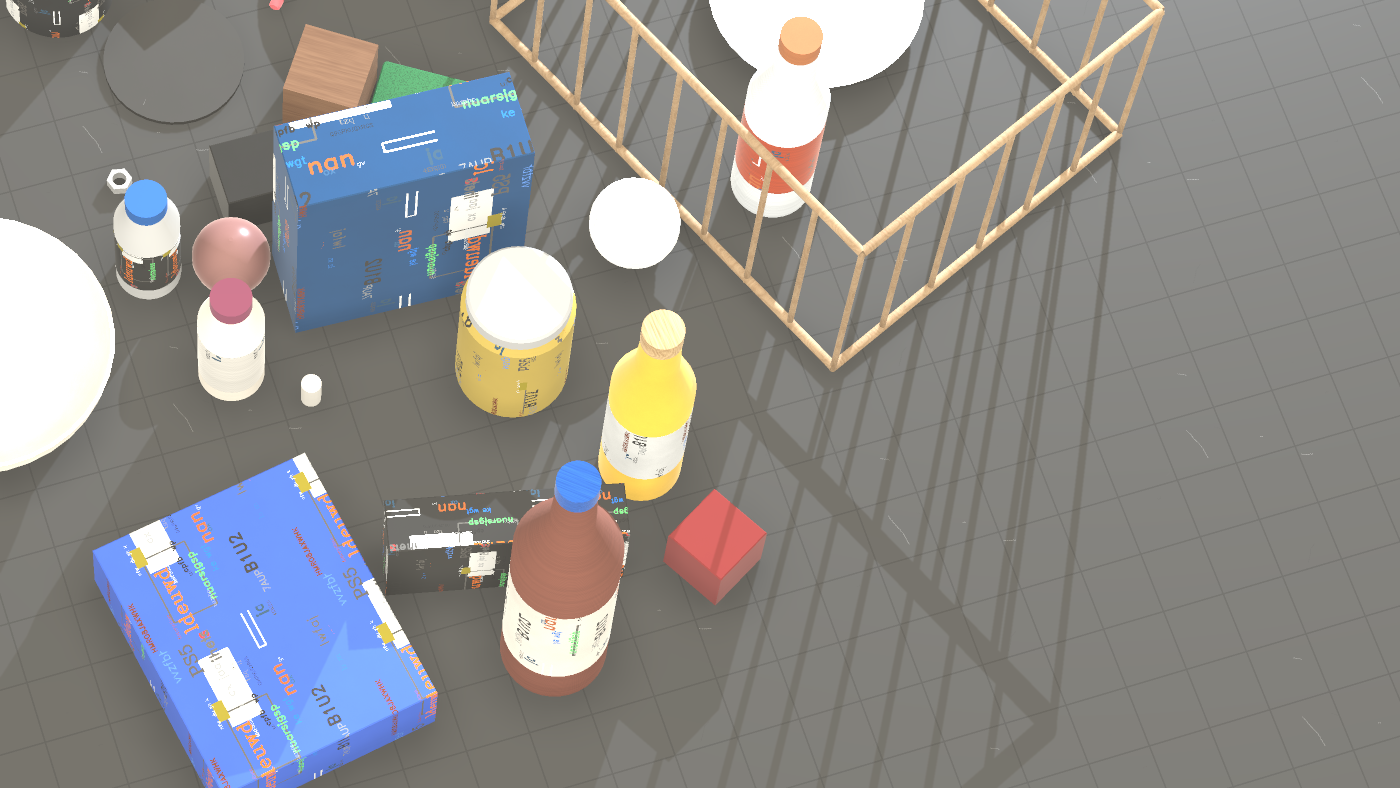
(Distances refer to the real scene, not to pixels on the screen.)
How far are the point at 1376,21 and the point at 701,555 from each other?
704 mm

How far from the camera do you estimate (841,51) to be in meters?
3.847

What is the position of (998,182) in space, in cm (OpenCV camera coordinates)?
(21.4, -15.2, 368.4)

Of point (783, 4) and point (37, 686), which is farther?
point (783, 4)

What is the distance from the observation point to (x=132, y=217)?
362.6 cm

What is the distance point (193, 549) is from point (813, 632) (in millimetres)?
445

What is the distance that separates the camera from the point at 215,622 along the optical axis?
140.39 inches

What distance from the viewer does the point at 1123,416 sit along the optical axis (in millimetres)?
3749

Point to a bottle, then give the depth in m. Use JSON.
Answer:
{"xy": [147, 241], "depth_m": 3.643}

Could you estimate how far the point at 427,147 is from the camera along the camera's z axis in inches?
140.10

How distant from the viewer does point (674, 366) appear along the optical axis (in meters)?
3.521

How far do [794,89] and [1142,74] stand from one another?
11.07 inches

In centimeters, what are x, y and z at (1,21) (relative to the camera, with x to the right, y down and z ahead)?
(-51.7, -27.6, 380.5)

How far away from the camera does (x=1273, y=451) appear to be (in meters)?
3.747

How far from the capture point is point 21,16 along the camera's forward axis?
12.413 ft

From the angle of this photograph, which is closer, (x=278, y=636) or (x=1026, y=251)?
(x=278, y=636)

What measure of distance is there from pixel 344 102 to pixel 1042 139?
524 millimetres

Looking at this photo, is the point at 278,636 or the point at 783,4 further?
the point at 783,4
